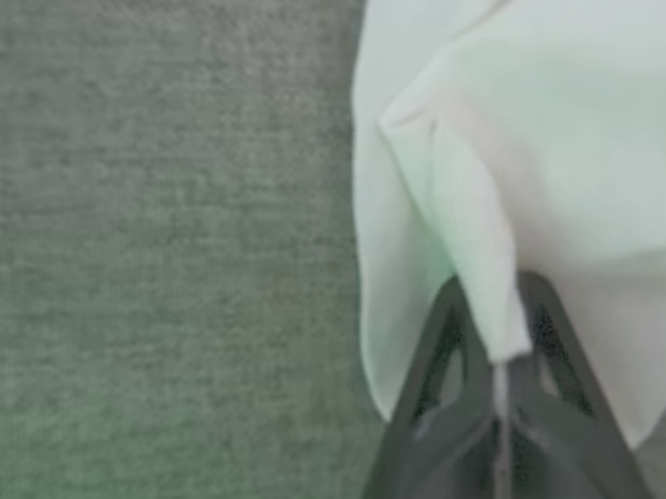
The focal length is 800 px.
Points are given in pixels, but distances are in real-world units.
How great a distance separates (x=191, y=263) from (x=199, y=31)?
0.085ft

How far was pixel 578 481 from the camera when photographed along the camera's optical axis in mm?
66

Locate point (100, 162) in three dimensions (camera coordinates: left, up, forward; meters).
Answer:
(0.025, 0.010, 0.093)

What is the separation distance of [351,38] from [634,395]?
0.187 feet

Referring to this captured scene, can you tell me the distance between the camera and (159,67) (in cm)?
9.2

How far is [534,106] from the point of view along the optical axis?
0.290 feet

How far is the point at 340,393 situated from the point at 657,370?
0.040m

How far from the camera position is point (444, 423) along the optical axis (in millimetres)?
75

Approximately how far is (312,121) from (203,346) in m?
0.028

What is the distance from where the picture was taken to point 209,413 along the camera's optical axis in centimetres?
9.4

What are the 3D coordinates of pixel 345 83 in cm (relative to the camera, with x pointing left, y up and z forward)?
(-0.2, 1.9, 9.3)

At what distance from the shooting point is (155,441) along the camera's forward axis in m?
0.094

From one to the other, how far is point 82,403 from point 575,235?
5.7 cm

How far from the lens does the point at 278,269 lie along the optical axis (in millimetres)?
93

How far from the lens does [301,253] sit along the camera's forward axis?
0.093m

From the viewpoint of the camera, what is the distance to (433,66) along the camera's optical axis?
0.089 metres

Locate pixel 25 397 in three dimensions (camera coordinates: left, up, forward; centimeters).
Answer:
(3.2, -1.5, 9.4)
